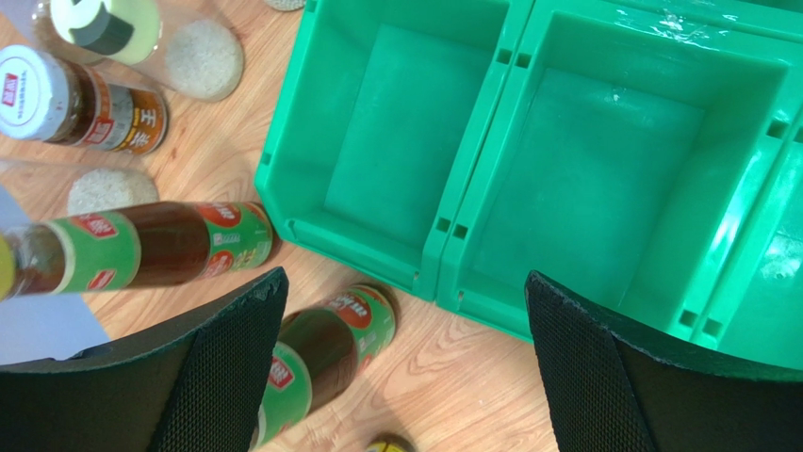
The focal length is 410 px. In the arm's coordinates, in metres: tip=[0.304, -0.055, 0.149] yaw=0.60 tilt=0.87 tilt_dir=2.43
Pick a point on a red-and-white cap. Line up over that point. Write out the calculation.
Red-and-white cap: at (29, 89)
Spot straight below the gripper: (444, 260)
Offset right in the picture ~ -0.273 m
Offset up in the picture ~ 0.103 m
Picture right, in the arm's axes = (cos(yaw), sin(yaw)) = (cos(0.60), sin(0.60)) = (0.825, 0.565)
Picture up, in the arm's axes = (-sin(yaw), cos(yaw)) = (-0.565, 0.825)
Move = offset right * picture right + offset up * picture up = -0.273 * (0.825, 0.565) + 0.103 * (-0.565, 0.825) = (-0.283, -0.069) m
Target = tip + move = (0.304, -0.055) + (-0.283, -0.069) = (0.021, -0.124) m
Distance to move = sqrt((-0.283)**2 + (-0.069)**2) = 0.291 m
Already lined up (within 0.02 m)? 0.291 >= 0.02, so no
